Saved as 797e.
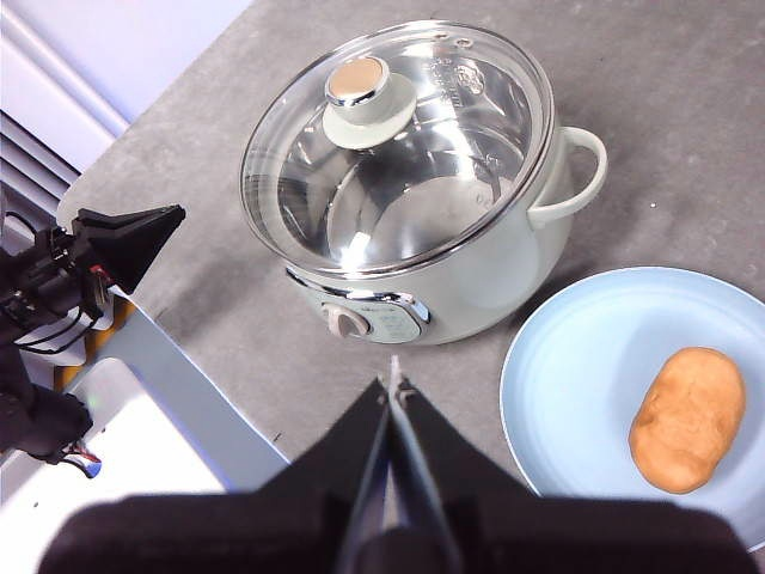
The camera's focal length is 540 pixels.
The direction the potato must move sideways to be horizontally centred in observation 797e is left.
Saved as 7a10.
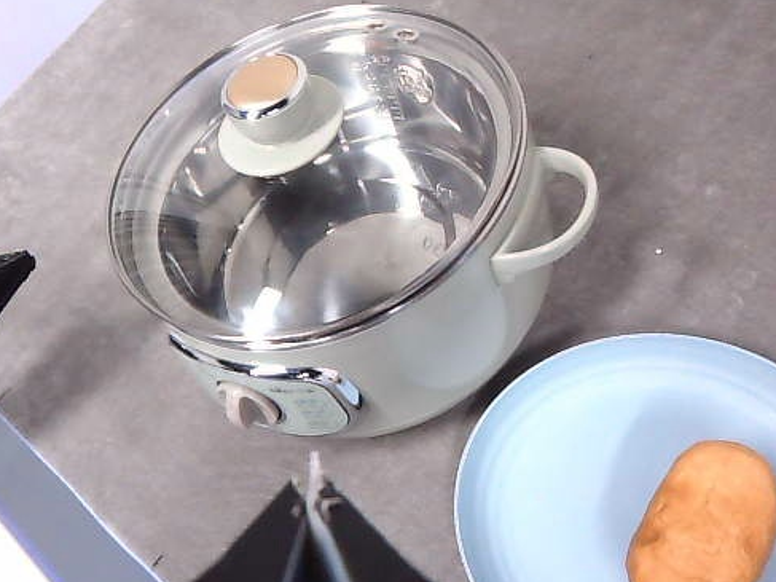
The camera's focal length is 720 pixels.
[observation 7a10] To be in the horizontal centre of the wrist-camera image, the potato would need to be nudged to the left.
